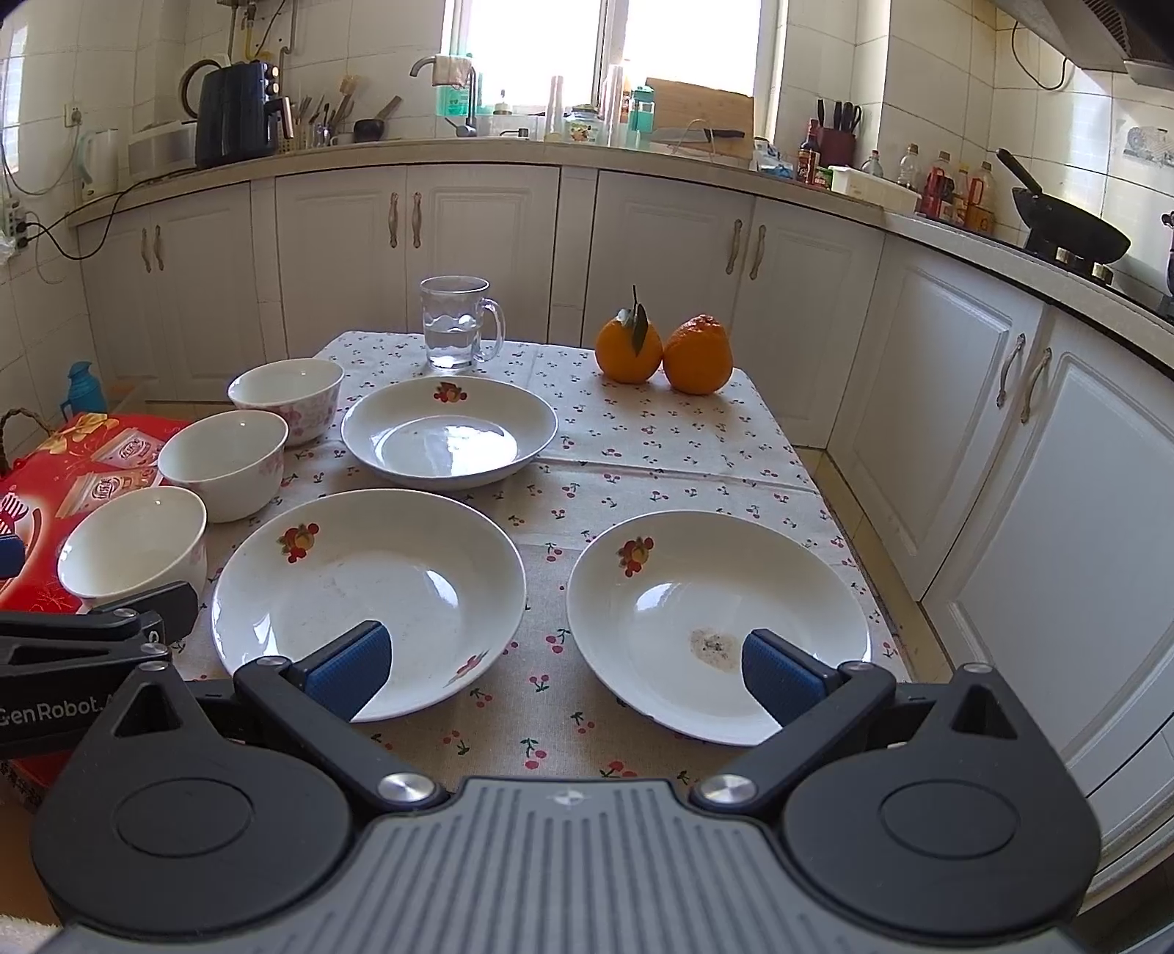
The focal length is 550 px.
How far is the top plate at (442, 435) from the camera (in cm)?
46.2
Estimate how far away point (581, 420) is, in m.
0.543
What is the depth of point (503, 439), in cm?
48.1
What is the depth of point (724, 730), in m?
0.253
